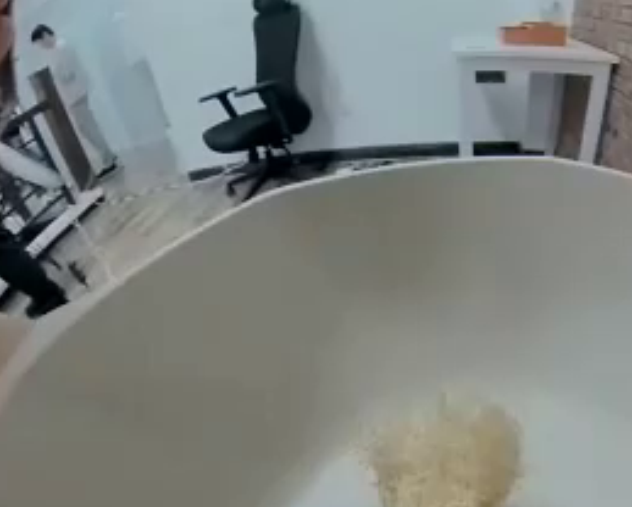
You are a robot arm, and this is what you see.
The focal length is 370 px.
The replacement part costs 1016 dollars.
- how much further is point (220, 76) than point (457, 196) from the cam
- 2.42m
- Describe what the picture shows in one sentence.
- A large pale container with a clump of fuzzy tan material inside fills the foreground, with a black office chair, a white table and a person in the room behind it.
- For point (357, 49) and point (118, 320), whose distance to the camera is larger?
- point (357, 49)
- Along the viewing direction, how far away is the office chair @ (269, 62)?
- 2.21m
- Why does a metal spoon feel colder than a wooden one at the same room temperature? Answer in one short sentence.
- Metal conducts heat away from your hand faster than wood does.
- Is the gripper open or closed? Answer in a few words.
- Can't tell; no gripper jaws are clearly visible.
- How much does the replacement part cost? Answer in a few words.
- 1016 dollars
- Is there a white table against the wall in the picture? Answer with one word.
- Yes
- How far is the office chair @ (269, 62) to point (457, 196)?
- 2.36m
